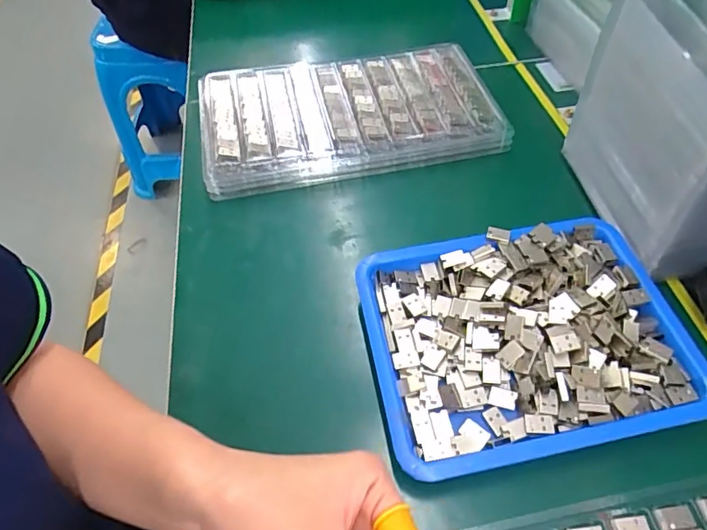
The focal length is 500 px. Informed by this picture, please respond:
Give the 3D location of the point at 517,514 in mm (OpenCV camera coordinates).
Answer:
(99, 150, 294)

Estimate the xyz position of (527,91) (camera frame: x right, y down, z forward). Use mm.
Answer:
(200, -199, 559)

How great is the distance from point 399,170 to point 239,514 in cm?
35.7

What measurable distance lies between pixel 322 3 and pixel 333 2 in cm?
1.8

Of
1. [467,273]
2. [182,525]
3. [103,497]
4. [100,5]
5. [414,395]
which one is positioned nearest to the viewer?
[182,525]

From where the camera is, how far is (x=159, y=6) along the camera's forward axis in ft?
3.718

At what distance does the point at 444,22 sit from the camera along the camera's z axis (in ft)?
2.300

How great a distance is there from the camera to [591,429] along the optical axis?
0.296 metres

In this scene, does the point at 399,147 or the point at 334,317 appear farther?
the point at 399,147

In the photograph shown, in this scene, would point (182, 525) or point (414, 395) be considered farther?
point (414, 395)

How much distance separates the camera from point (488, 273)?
1.215ft

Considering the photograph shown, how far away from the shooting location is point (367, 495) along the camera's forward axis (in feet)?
0.747

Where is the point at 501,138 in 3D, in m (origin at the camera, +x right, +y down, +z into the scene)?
(0.146, -0.125, 0.481)

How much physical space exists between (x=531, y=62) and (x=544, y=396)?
0.421 m

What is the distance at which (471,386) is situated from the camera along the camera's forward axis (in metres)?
0.333

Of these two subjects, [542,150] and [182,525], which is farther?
[542,150]

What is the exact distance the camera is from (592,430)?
295mm

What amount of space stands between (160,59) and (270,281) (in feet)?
3.512

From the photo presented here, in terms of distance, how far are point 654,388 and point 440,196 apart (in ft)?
0.885

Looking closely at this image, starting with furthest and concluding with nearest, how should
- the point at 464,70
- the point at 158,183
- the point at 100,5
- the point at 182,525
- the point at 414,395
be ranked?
1. the point at 158,183
2. the point at 100,5
3. the point at 464,70
4. the point at 414,395
5. the point at 182,525

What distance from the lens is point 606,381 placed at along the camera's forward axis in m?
0.315

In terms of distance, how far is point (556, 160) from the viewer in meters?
0.484

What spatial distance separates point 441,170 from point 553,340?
22.8 cm
